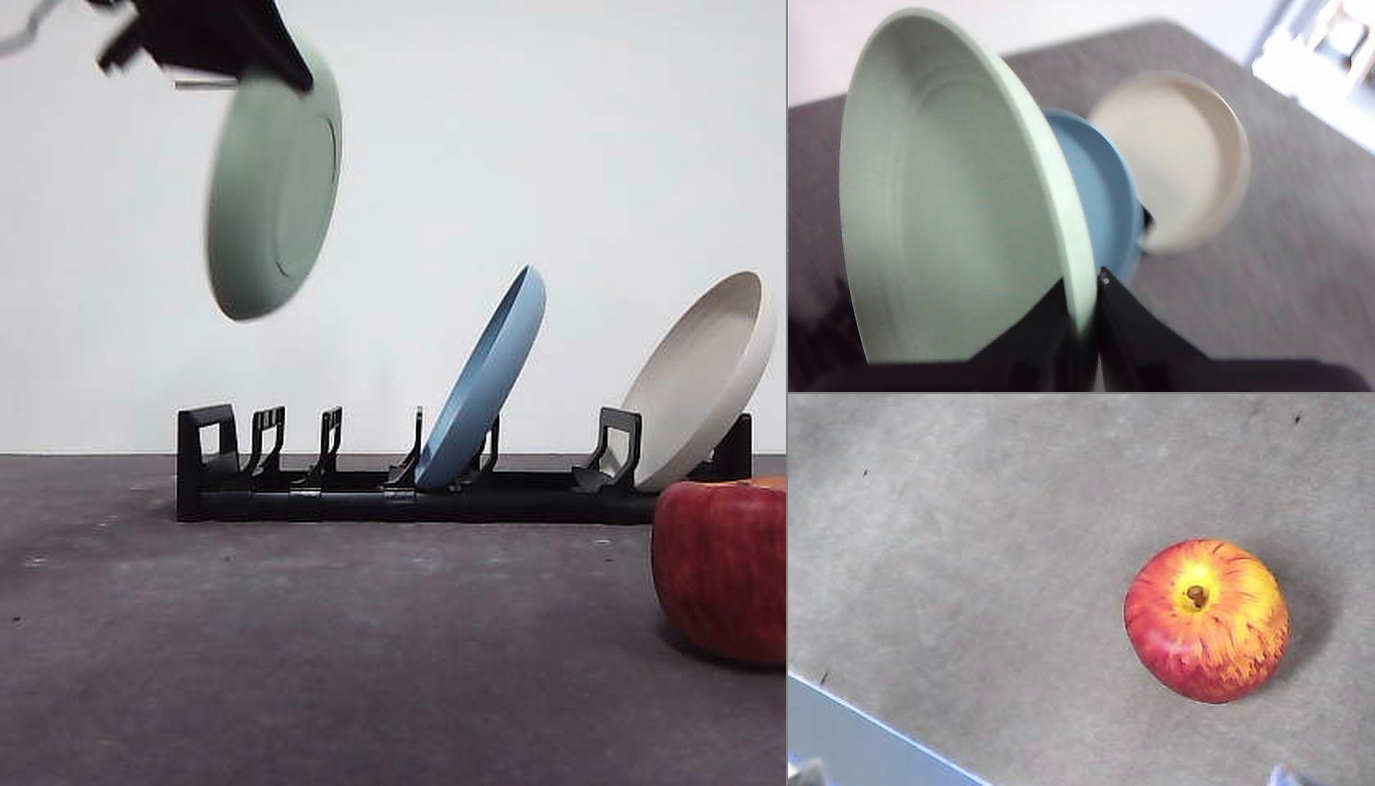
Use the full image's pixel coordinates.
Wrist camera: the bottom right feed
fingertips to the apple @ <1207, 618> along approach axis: 145 mm
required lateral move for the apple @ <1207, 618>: right
